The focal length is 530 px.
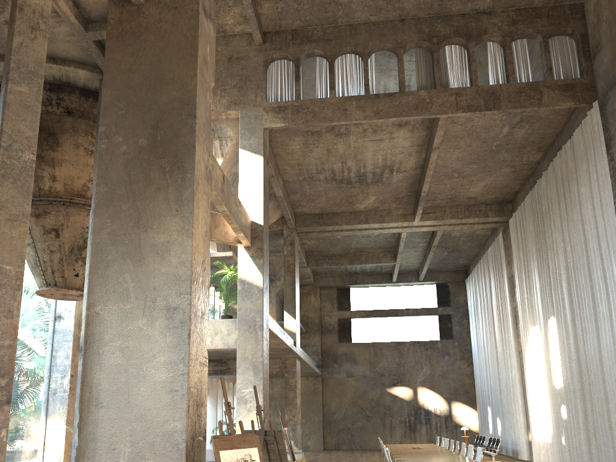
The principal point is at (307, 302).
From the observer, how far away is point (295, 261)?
20.0 metres

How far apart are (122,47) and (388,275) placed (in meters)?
23.9

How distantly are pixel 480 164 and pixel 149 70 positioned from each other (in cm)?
1302

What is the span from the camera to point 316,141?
592 inches

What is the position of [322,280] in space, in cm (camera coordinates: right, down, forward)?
(82, -121, 2926)

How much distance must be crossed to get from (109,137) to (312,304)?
23.5 meters

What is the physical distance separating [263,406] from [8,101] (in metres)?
8.14

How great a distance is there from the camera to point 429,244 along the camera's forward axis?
930 inches

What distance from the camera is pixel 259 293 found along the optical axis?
40.4ft

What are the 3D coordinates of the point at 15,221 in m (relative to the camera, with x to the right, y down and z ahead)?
(-2.72, -0.75, 4.92)

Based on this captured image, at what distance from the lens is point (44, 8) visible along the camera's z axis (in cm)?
545

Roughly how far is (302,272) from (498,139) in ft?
43.0

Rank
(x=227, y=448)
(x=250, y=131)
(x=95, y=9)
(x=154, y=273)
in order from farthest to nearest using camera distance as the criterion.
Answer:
(x=250, y=131)
(x=95, y=9)
(x=154, y=273)
(x=227, y=448)

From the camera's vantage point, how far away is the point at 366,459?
70.5 ft

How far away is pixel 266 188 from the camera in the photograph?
43.4ft

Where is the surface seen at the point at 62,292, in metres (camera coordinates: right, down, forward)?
(-3.82, -0.16, 8.21)

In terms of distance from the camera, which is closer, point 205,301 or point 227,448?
point 227,448

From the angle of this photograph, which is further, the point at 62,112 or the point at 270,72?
the point at 270,72

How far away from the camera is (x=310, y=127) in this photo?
14.3m

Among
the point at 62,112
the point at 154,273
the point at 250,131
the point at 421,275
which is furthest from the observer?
the point at 421,275

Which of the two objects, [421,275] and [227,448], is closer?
[227,448]

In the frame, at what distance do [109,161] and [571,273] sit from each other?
12326mm

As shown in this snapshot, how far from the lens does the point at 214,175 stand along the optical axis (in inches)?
375
